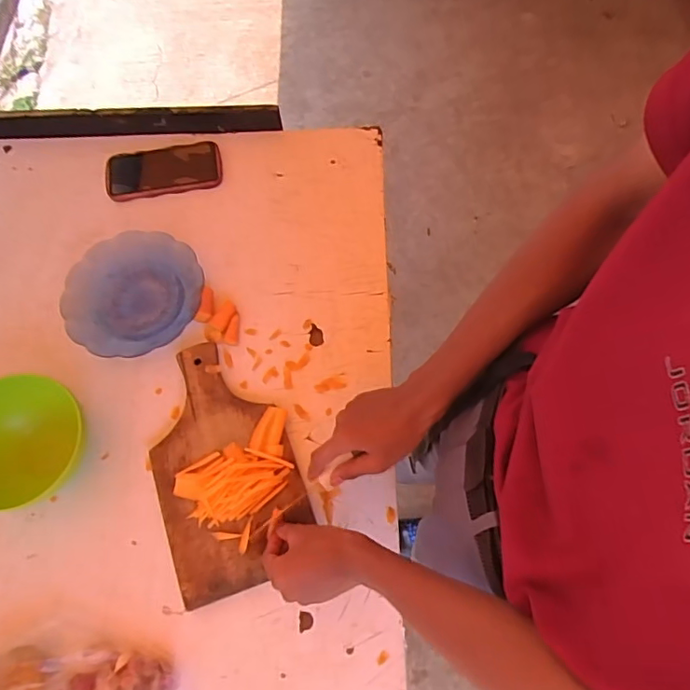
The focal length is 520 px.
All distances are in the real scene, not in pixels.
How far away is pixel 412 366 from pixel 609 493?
1.121m

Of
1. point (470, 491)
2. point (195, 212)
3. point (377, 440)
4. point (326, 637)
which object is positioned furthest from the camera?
point (195, 212)

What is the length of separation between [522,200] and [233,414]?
1.270 metres

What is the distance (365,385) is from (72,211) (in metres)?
0.516

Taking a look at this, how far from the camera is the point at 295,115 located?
5.808ft

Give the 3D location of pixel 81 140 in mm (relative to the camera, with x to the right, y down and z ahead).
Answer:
(-410, -318, 815)

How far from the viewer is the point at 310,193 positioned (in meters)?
0.772

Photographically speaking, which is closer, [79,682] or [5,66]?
[79,682]

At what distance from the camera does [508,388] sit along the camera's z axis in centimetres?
43.0

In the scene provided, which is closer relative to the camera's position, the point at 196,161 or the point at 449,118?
the point at 196,161

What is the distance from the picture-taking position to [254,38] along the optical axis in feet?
6.290

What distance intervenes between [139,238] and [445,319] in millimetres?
941

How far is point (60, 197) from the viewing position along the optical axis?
2.633 ft

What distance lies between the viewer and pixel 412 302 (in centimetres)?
149.7

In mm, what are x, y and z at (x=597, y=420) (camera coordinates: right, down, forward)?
(151, 46, 314)

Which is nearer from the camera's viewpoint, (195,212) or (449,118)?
(195,212)

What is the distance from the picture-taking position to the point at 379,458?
0.513m

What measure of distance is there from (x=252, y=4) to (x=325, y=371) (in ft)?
6.142

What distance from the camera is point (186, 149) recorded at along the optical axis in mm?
796

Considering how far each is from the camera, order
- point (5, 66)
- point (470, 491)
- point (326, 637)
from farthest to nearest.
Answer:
point (5, 66) > point (326, 637) > point (470, 491)

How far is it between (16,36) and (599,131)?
222.2cm

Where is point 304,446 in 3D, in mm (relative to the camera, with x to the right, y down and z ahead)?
(-50, 124, 640)

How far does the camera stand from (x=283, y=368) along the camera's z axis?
678mm
